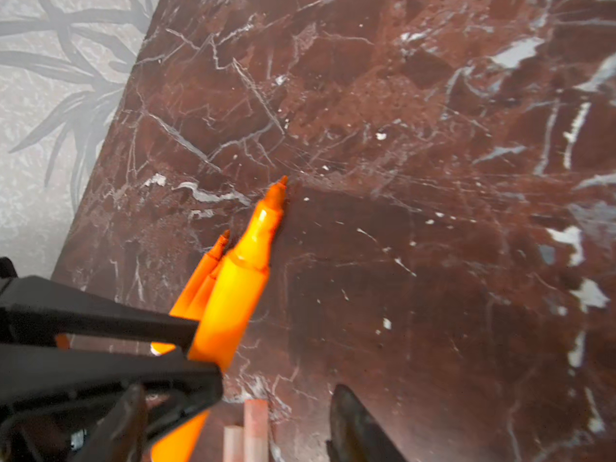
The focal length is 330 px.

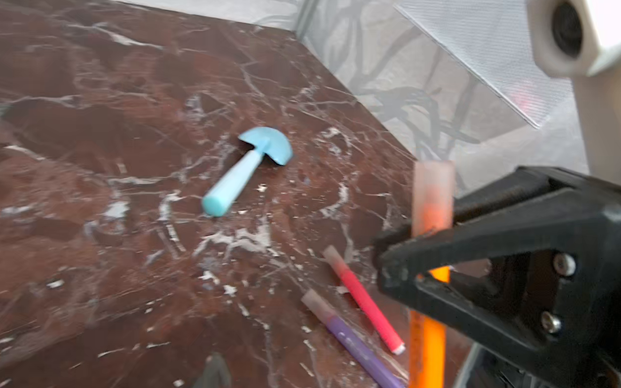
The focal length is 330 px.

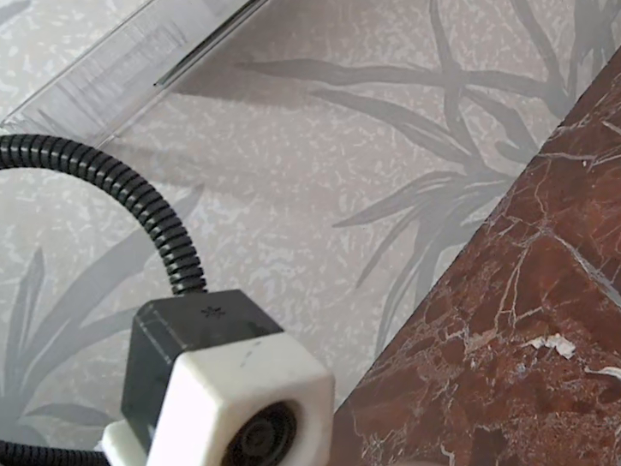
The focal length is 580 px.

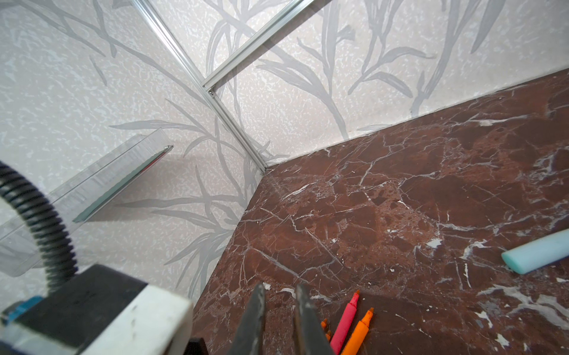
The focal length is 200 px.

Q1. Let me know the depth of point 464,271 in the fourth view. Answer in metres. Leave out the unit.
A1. 0.279

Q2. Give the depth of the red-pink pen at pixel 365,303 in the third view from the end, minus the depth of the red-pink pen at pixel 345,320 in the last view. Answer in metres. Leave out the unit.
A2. 0.056

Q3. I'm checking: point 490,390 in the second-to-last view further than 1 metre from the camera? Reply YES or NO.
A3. NO

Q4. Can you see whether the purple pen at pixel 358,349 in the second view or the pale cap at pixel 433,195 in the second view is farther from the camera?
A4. purple pen

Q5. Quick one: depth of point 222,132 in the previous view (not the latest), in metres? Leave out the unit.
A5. 0.637

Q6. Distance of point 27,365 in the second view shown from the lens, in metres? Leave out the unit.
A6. 0.229

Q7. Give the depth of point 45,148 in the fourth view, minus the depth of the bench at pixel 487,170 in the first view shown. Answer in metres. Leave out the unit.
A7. 0.230

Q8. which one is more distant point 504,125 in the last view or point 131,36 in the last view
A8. point 131,36 in the last view

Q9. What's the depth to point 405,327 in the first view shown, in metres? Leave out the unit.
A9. 0.199

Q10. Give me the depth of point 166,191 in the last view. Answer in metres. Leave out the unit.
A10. 0.607

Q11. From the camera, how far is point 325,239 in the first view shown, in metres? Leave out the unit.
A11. 0.238

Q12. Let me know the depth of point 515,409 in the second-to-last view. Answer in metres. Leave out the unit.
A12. 0.415

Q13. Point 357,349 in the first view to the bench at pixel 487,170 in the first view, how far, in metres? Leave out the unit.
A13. 0.116

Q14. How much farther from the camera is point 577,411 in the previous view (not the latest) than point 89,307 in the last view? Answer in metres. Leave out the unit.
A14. 0.301

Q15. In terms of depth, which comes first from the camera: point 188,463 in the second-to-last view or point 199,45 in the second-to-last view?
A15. point 188,463 in the second-to-last view

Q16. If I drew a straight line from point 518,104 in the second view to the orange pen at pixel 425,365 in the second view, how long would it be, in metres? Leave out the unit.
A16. 0.556

